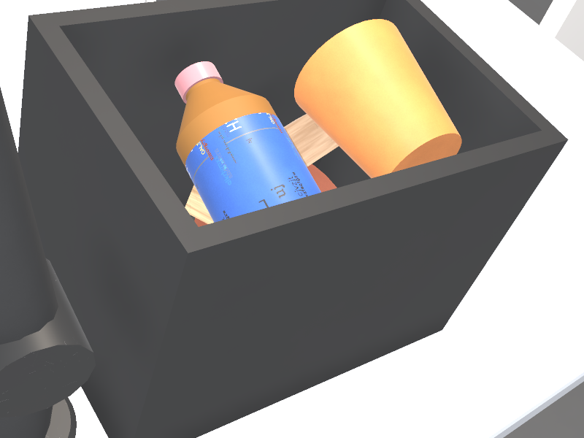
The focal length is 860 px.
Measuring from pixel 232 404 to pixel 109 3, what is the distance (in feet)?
1.710

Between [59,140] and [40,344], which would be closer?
[40,344]

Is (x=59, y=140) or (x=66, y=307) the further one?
(x=59, y=140)

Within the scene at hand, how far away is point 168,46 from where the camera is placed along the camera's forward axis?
582mm

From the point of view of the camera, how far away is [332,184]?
701 millimetres

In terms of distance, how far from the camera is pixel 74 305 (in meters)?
0.575

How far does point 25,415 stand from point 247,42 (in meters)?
0.299

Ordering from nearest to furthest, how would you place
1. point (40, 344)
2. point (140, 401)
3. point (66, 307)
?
point (40, 344) < point (66, 307) < point (140, 401)

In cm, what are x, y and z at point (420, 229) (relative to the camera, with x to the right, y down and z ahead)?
(8.4, 0.7, 55.9)

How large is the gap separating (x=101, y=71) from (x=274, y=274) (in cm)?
18.7

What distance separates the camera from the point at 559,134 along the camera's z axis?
59.0 centimetres

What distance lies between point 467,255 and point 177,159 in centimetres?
23.5

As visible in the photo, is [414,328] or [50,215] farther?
[414,328]

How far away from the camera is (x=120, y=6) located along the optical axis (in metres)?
0.551

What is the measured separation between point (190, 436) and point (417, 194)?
23.2 cm

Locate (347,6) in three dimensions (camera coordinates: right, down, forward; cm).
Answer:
(4.2, -16.2, 65.7)

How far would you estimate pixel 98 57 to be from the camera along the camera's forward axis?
21.81 inches

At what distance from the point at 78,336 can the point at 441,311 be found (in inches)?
13.41

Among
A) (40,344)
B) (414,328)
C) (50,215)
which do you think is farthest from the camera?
(414,328)

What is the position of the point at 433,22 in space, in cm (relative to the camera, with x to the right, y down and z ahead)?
(10.7, -14.7, 64.9)

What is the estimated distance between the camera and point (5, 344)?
1.421 feet

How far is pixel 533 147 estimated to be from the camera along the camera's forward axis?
57.0 centimetres

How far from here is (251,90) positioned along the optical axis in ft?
2.183
